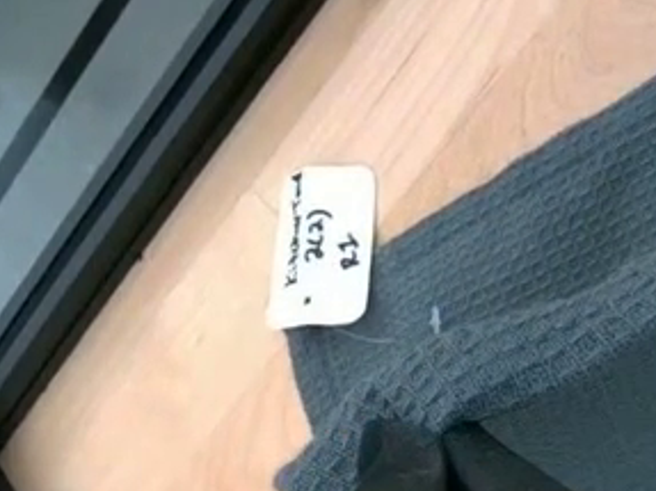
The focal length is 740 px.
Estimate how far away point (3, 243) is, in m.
1.629
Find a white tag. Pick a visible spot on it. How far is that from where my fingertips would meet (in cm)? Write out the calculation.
Where the fingertips would meet: pixel (436, 464), depth ≈ 11.0 cm
White tag: pixel (321, 250), depth ≈ 22.5 cm
Forward = object depth − fingertip depth = 22.5 − 11.0 = 11.5 cm
Right of the fingertips ≈ -2.4 cm
Down from the fingertips ≈ -4.5 cm
Distance = √(forward² + right² + down²) = √(11.5² + (-2.4)² + (-4.5)²) = 12.6 cm
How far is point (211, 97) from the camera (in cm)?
23.5
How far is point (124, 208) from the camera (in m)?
0.243
